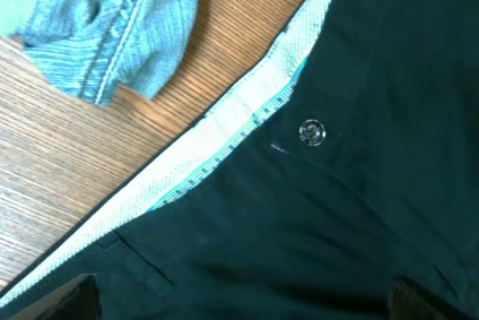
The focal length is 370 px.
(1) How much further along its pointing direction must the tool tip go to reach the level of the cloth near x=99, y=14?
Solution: approx. 3.9 in
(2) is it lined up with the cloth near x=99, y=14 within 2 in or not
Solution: no
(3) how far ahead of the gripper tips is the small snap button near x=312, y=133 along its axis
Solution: approx. 5.3 in
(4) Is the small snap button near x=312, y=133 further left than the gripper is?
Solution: no
